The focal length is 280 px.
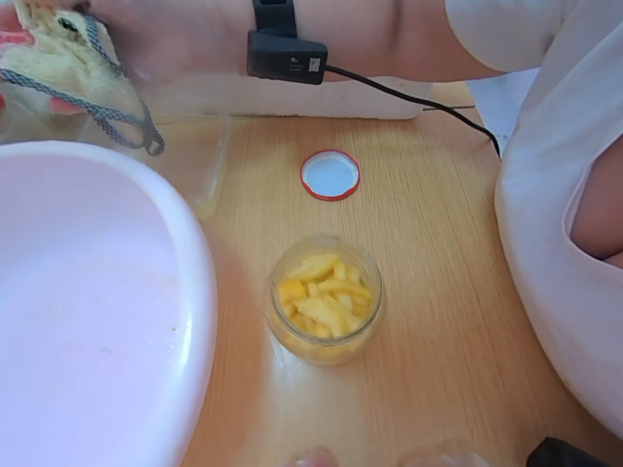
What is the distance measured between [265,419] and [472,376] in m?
0.18

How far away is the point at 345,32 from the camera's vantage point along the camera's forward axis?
274mm

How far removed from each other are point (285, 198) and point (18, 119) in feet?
0.91

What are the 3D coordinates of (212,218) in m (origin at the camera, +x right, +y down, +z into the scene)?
(-0.116, -0.018, 0.326)

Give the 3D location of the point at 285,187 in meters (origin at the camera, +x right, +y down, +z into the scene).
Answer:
(-0.032, -0.058, 0.344)

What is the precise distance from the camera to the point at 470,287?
281 millimetres

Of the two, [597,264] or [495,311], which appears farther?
[495,311]

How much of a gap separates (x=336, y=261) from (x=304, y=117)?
26.2cm

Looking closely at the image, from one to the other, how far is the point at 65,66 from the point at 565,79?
0.37m

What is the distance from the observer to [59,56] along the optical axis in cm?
20.6

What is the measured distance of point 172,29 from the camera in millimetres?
225

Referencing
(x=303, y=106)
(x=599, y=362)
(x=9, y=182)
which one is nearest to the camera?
(x=599, y=362)

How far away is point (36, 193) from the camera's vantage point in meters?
0.23

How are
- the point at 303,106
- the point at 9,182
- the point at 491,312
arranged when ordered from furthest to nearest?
1. the point at 303,106
2. the point at 491,312
3. the point at 9,182

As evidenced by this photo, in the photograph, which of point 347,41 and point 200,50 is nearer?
point 200,50

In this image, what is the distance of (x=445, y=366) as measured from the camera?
0.25m

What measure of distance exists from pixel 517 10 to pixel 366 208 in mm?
204

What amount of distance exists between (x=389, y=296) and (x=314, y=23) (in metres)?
0.28

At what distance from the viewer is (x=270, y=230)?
1.046 feet

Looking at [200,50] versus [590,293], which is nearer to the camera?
[590,293]

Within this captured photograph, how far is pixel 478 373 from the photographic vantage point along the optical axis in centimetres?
24.9

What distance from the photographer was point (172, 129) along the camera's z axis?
1.246 ft

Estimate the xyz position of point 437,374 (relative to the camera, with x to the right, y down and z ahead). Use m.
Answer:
(0.111, 0.125, 0.246)
